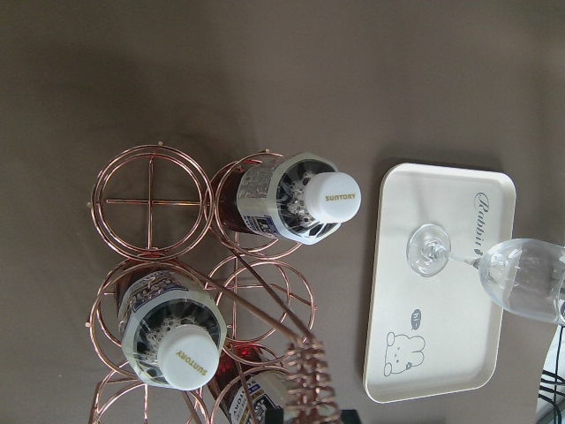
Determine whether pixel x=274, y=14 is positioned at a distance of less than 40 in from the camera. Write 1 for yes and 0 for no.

1

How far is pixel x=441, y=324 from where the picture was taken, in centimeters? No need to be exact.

Depth: 56 cm.

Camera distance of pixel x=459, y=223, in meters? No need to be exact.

Approximately 0.55 m.

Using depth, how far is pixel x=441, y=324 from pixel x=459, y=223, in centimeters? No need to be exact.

approx 14 cm

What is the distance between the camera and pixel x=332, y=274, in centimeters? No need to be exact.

Around 49 cm.

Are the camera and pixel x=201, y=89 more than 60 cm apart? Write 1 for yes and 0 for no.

0

